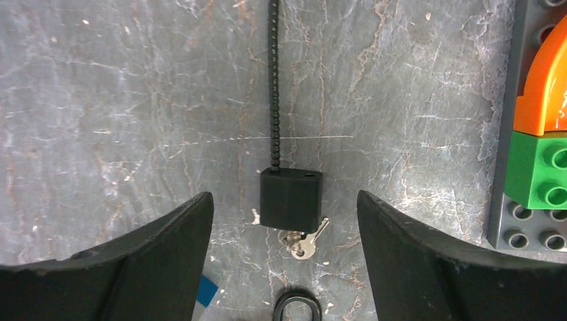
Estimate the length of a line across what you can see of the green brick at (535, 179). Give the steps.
Actual span: about 3.1 cm
Opposite edges: (535, 136), (535, 208)
Apparent span = 208 - 136 = 72 px
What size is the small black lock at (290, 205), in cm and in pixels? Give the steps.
Actual span: about 3.3 cm
Opposite edges: (289, 230), (292, 169)
Apparent span = sqrt((292 - 289)^2 + (230 - 169)^2) = 61 px
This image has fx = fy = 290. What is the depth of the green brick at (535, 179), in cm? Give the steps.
Distance = focal length * actual span / apparent span = 290 * 3.1 / 72 = 12.5 cm
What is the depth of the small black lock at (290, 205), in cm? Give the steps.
Distance = focal length * actual span / apparent span = 290 * 3.3 / 61 = 15.7 cm
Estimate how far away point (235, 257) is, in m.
0.193
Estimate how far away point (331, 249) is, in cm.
17.8
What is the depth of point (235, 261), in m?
0.194
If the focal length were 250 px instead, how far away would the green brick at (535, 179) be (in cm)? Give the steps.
Distance = focal length * actual span / apparent span = 250 * 3.1 / 72 = 10.8 cm
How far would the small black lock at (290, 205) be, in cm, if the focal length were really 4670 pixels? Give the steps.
Distance = focal length * actual span / apparent span = 4670 * 3.3 / 61 = 252.6 cm
